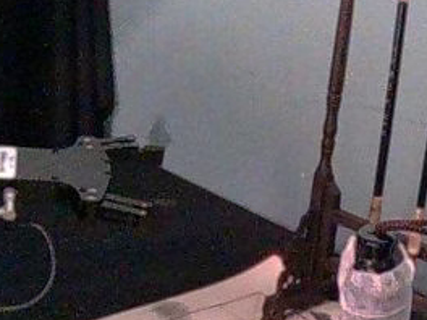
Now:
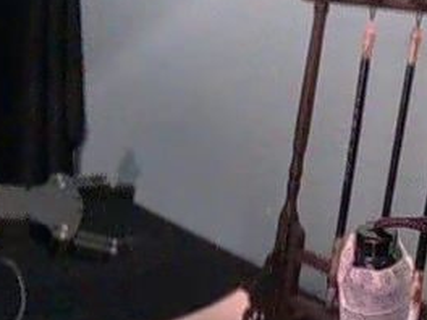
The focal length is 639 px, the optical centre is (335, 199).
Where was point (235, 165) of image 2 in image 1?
[267, 125]
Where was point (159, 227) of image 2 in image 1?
[192, 190]
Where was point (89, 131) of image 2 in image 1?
[120, 96]
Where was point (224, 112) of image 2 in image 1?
[254, 70]
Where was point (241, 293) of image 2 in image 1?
[275, 257]
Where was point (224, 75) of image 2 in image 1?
[253, 31]
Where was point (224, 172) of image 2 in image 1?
[256, 132]
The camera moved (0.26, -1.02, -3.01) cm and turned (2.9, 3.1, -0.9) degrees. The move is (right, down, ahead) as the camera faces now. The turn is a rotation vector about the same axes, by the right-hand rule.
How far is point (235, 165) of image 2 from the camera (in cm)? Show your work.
In image 1: (267, 125)
Lens distortion: small
With the camera's turn undone = (267, 125) rotated by (-2.9, -3.1, 0.9) degrees = (233, 156)
Disparity in y = 156 - 165 = -9 px, too small to triangulate
Estimated depth ≈ 85.0 cm
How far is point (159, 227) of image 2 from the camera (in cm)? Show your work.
In image 1: (192, 190)
Lens distortion: small
With the camera's turn undone = (192, 190) rotated by (-2.9, -3.1, 0.9) degrees = (155, 220)
Disparity in y = 220 - 227 = -7 px, too small to triangulate
Estimated depth ≈ 93.2 cm
